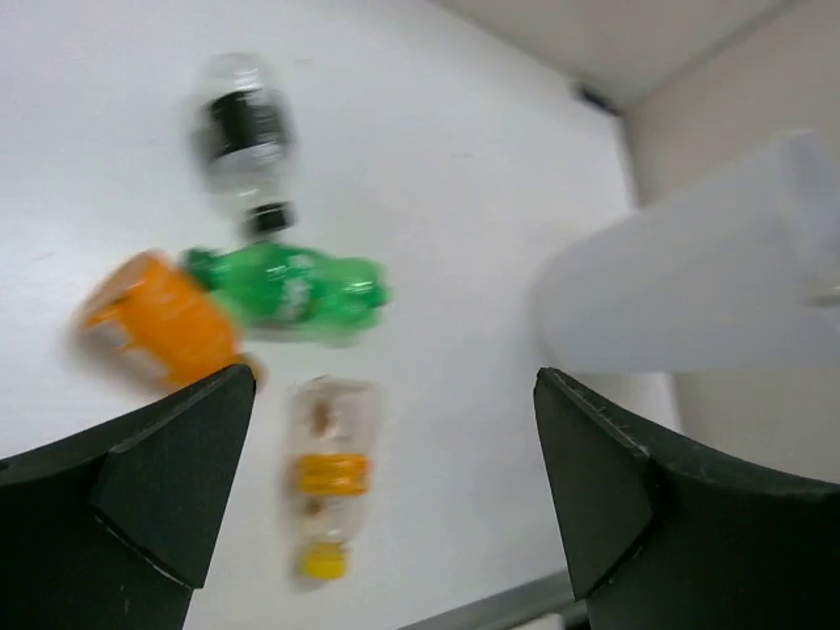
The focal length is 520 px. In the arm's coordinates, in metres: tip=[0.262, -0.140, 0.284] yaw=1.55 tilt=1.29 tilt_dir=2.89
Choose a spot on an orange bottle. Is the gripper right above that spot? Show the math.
Orange bottle: pixel (150, 311)
Where the gripper would land: (158, 442)
Error right in the image ≈ -0.031 m
Error up in the image ≈ 0.069 m
Image right, in the arm's axes = (cos(yaw), sin(yaw)) = (cos(1.55), sin(1.55)) = (0.021, 1.000)
Image up, in the arm's axes = (-sin(yaw), cos(yaw)) = (-1.000, 0.021)
Move = error right × image right + error up × image up = -0.031 × (0.021, 1.000) + 0.069 × (-1.000, 0.021) = (-0.070, -0.030) m
Goal = tip + move = (0.262, -0.140) + (-0.070, -0.030) = (0.192, -0.170) m
Length of the move = √((-0.070)² + (-0.030)²) = 0.076 m
Lined up (within 0.02 m)? 0.076 ≥ 0.02, so no
